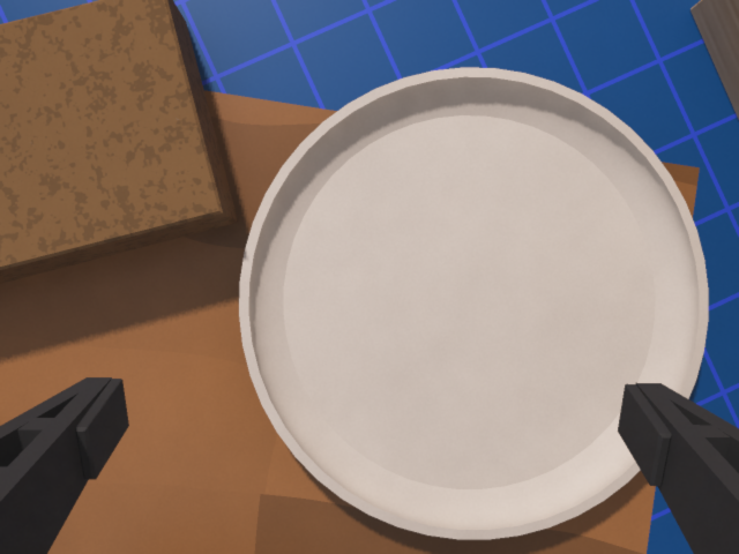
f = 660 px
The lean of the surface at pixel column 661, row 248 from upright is 64 degrees.
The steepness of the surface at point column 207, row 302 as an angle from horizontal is 0 degrees.
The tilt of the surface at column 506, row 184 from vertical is 90 degrees.
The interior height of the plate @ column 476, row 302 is 1 centimeter.
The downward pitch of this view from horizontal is 88 degrees.
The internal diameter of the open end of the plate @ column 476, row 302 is 14 centimeters.
